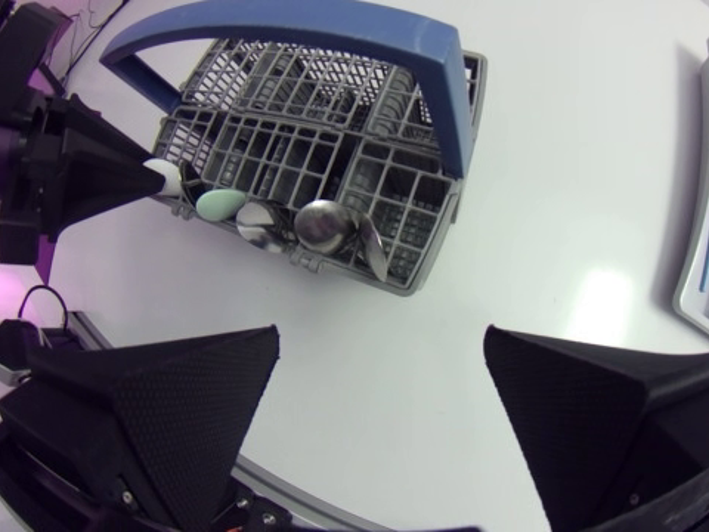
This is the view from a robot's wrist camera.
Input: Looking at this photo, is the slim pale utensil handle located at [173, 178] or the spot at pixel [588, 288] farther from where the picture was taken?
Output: The spot at pixel [588, 288].
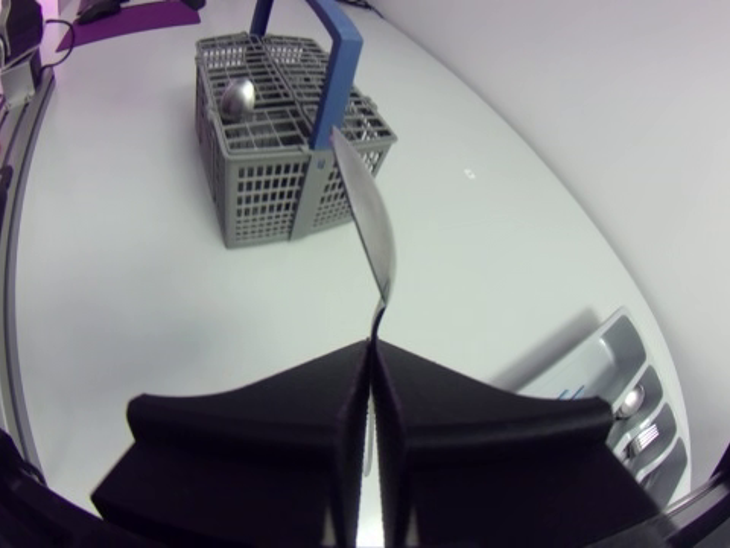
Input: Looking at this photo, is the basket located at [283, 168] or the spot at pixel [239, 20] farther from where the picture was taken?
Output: The spot at pixel [239, 20].
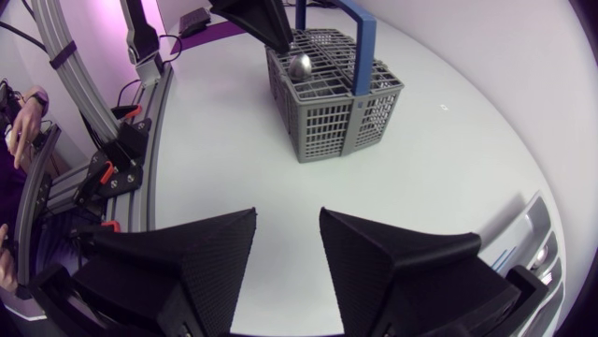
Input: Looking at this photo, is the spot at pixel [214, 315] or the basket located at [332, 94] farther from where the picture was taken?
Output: The basket located at [332, 94].
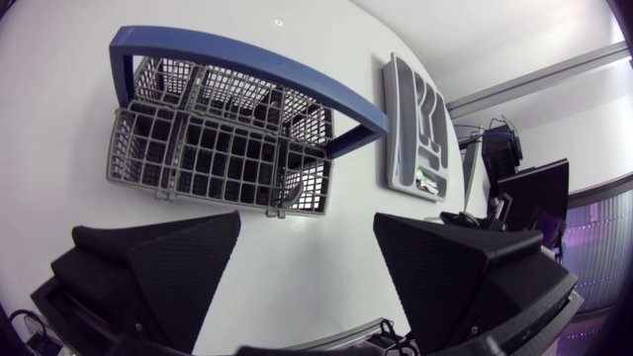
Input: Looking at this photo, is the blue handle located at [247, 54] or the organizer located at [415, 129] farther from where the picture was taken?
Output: The organizer.
